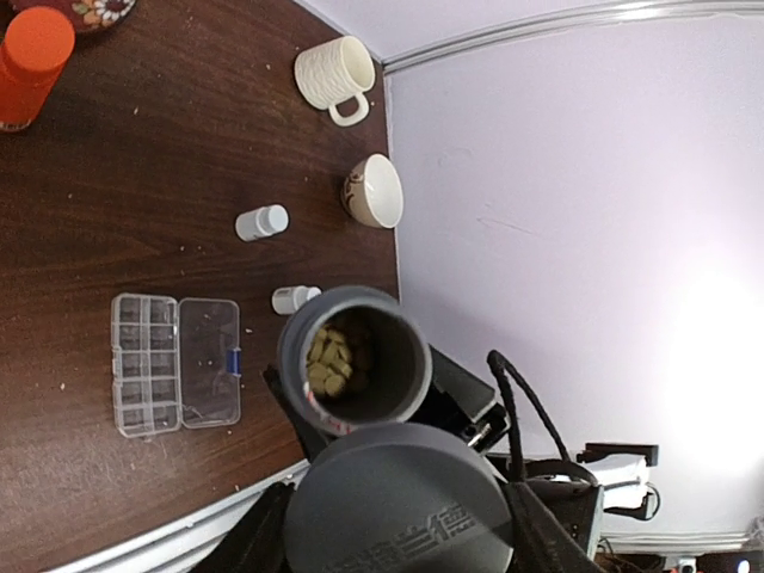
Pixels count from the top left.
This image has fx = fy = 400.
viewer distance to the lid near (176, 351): 14in
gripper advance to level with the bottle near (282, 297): 14in
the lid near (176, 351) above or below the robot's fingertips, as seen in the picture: above
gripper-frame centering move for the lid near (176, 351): 9in to the left and 4in down
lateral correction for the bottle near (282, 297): left
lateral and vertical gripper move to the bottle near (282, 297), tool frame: 5in to the left and 4in down
